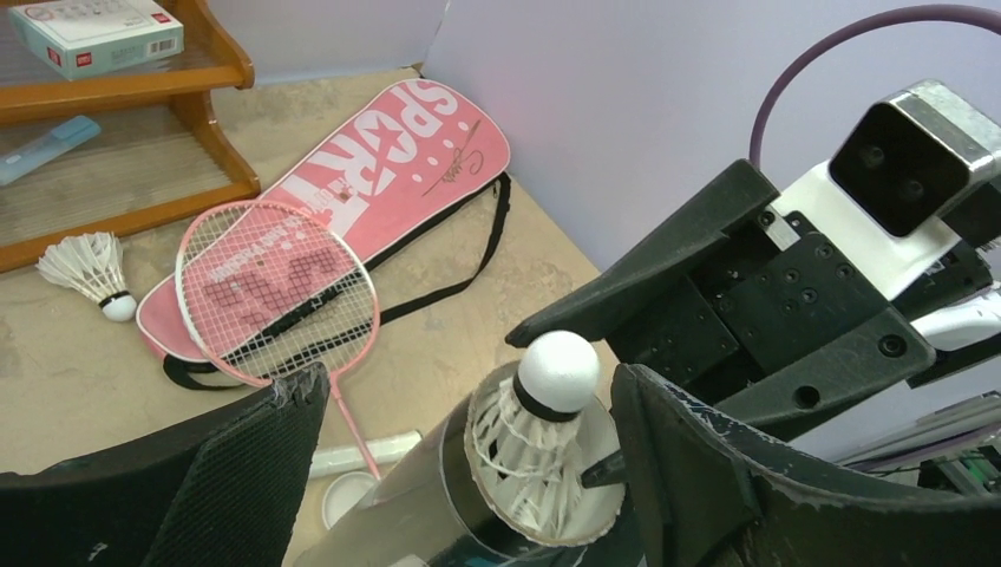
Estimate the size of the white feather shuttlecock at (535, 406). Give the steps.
Real span ≈ 6.4 cm
Edge pixels: (518, 522), (546, 333)
Span in the image = √((546 - 518)² + (522 - 333)²) = 191 px
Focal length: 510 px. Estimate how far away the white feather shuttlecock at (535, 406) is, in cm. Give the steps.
Depth = focal length · real span / span in the image = 510 · 6.4 / 191 = 17.1 cm
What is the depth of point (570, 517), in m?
0.168
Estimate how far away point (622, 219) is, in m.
0.881
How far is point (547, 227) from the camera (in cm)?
90.2
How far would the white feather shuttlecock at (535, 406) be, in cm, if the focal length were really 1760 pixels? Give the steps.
Depth = focal length · real span / span in the image = 1760 · 6.4 / 191 = 59.0 cm
